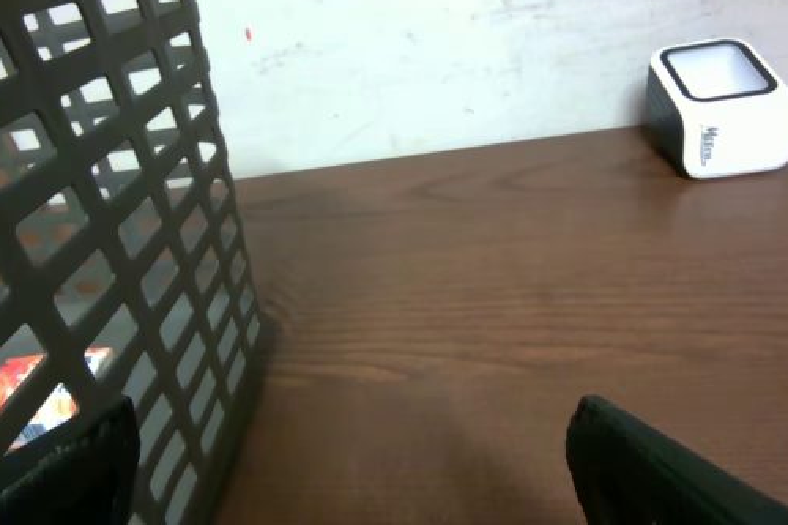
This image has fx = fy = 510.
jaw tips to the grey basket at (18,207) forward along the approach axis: 5.5 centimetres.
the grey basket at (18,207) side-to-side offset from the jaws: Left: 8.9 centimetres.
